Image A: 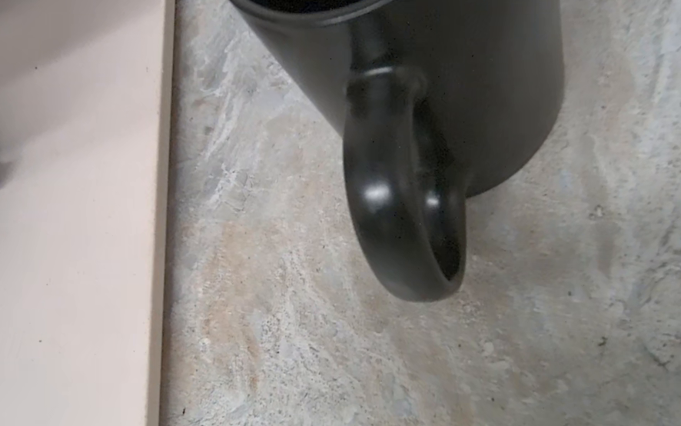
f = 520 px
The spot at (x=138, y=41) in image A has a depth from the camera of 301 mm.
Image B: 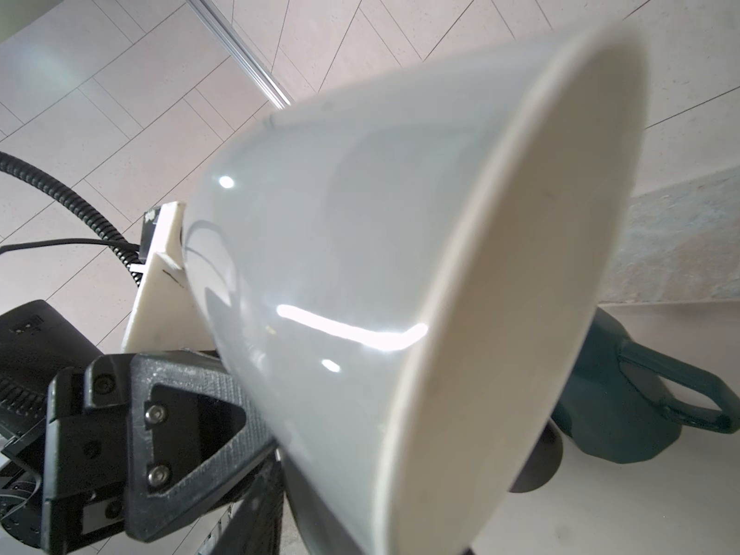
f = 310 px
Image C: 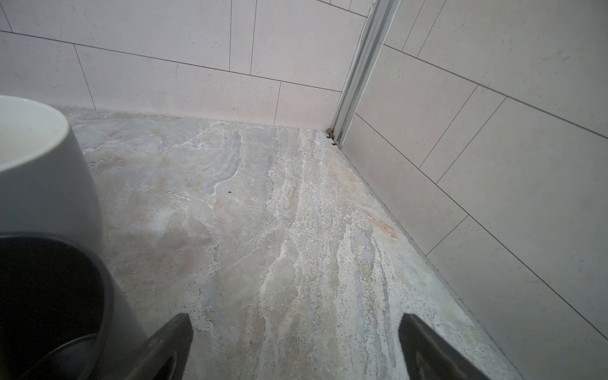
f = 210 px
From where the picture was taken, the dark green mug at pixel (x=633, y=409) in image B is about 240 mm away.
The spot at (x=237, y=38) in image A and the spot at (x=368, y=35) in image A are 174 mm apart.
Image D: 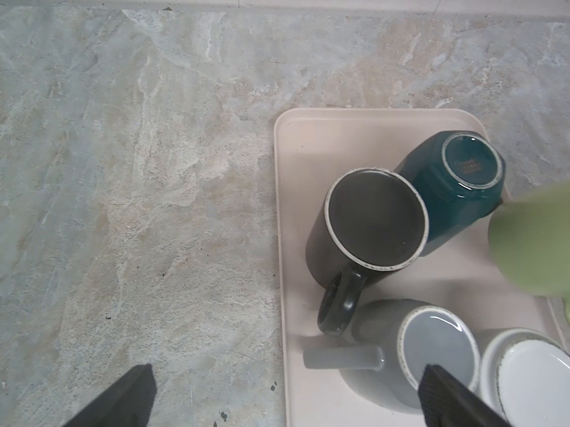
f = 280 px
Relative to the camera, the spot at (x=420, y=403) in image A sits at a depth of 172 mm.
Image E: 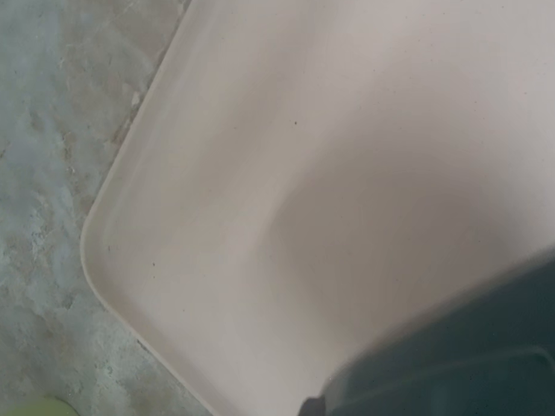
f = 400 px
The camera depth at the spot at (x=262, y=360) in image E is 235 mm.
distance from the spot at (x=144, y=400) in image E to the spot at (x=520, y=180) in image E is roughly 254 mm
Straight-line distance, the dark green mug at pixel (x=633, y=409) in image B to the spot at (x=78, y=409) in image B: 342 mm.
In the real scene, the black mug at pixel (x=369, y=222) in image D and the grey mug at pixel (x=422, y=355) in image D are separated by 85 mm, point to point.
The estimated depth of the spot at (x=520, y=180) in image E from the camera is 163 mm.
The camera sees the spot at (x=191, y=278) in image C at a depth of 188 mm.
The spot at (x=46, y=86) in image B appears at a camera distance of 617 mm.
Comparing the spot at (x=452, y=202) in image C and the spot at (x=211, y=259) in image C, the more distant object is the spot at (x=452, y=202) in image C.
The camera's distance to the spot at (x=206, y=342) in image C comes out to 158 mm.
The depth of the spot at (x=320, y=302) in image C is 201 mm.
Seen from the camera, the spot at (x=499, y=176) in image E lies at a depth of 167 mm.
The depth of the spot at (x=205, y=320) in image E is 246 mm.
